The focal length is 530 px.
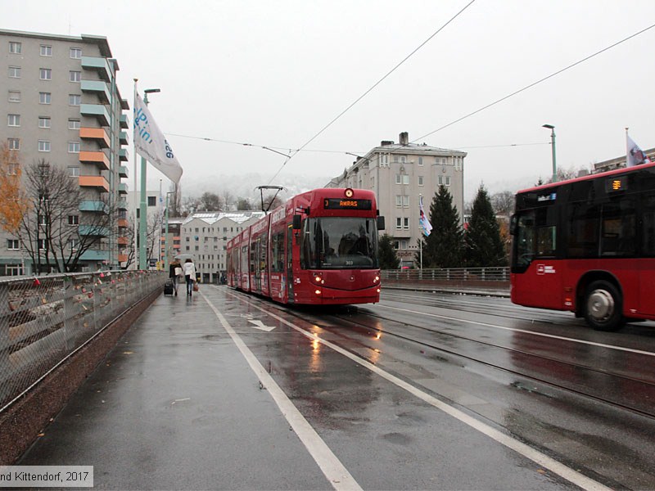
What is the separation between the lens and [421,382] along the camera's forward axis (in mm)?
6178

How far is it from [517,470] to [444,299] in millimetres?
19271

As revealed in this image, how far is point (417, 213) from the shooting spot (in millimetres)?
69668

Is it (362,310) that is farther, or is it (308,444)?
(362,310)

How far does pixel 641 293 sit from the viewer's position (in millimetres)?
9842

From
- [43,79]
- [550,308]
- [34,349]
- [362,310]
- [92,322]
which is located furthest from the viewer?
[43,79]

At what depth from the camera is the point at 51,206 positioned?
1232 inches

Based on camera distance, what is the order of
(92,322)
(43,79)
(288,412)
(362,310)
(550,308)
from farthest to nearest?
(43,79), (362,310), (550,308), (92,322), (288,412)

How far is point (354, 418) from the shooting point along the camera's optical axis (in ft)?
15.6

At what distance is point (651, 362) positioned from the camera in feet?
24.5

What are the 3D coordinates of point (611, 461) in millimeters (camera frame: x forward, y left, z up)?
(3749, -2018, -1541)

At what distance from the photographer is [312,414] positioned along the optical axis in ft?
16.1

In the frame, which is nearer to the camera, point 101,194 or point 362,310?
point 362,310

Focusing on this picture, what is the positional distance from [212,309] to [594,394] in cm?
1338

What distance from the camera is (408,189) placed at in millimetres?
69858

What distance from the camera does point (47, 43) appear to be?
57.4 meters

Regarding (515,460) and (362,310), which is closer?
(515,460)

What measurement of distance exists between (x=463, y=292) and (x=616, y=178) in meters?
19.2

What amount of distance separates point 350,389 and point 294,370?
1.26 metres

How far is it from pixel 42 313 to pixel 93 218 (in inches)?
1655

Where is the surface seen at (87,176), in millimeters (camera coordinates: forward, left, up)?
(58388, 26571, 7646)

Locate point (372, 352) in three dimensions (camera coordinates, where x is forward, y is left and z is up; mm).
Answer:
(8241, -698, -1670)

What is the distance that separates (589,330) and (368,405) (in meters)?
7.79
